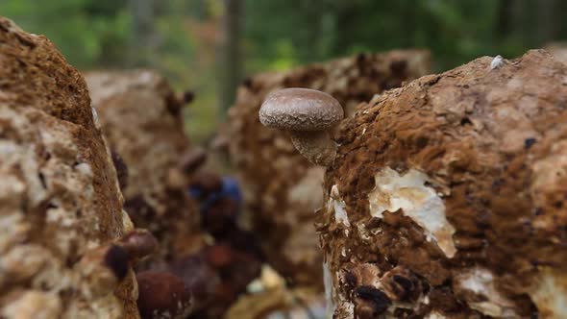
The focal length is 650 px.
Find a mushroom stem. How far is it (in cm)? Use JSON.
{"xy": [314, 146], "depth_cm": 35.9}
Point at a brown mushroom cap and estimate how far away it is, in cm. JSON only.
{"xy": [300, 110], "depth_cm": 33.4}
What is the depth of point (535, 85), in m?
0.301
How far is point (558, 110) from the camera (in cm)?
29.0
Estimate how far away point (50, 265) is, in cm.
27.5
